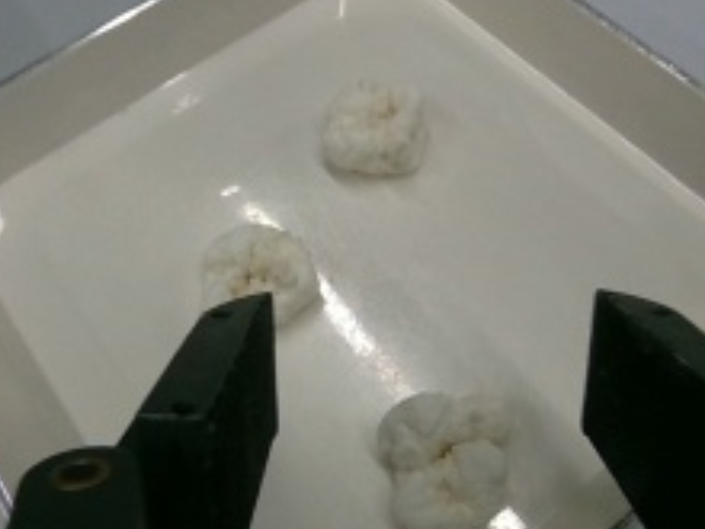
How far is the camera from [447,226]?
0.487 ft

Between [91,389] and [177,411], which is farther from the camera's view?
[91,389]

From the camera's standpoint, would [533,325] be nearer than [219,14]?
Yes

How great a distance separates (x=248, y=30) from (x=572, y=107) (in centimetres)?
8.4

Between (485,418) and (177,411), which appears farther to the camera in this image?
(485,418)

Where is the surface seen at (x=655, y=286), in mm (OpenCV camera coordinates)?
(61, 5, 137)

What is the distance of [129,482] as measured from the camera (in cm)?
6.1

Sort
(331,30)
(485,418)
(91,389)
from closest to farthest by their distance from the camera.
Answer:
(485,418) → (91,389) → (331,30)

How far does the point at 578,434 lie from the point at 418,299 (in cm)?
4.0

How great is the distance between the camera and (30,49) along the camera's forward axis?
192mm

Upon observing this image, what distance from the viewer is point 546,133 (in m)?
0.16

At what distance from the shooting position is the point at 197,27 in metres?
0.18

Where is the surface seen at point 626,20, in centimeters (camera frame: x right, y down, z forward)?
(7.0, -6.2, 17.7)

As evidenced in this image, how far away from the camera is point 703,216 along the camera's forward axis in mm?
144

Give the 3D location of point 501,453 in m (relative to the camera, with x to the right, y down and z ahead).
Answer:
(0.025, 0.032, 0.115)

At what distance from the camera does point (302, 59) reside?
17.8 centimetres

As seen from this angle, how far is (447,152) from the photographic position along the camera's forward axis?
158 mm

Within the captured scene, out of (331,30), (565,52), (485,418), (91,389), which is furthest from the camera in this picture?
(331,30)

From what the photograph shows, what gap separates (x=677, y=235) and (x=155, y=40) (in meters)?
0.13

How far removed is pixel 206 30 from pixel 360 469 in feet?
0.38

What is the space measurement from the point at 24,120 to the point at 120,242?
0.04 meters

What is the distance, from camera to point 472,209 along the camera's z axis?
150mm

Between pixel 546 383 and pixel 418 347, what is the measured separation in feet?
0.08
